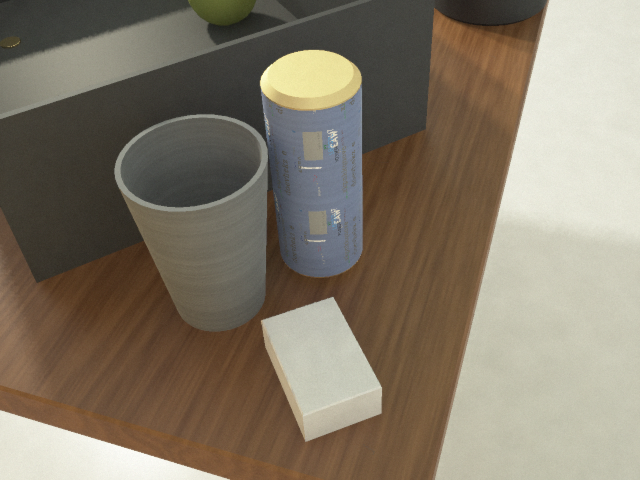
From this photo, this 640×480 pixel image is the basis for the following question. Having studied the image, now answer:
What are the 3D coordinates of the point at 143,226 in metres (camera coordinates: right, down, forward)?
(-0.089, -0.007, 0.375)

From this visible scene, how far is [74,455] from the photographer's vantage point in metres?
1.310

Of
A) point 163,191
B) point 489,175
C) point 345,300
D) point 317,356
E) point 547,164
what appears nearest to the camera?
point 317,356

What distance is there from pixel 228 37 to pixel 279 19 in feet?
0.176

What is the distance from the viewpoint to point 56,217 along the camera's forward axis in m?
0.448

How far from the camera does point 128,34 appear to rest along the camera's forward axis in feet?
2.239

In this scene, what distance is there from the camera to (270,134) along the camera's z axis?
39.5 cm

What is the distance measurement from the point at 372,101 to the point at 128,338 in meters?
0.232

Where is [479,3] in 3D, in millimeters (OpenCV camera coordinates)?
(141, -209, 652)

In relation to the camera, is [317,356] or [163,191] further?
[163,191]

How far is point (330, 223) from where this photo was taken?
42.6 centimetres

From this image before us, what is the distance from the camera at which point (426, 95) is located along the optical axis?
0.543m

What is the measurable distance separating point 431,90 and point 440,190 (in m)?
0.123

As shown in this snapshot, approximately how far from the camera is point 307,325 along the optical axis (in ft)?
1.325

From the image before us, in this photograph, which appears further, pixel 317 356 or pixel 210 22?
pixel 210 22

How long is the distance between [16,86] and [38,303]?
25.5 cm

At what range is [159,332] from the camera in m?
0.438
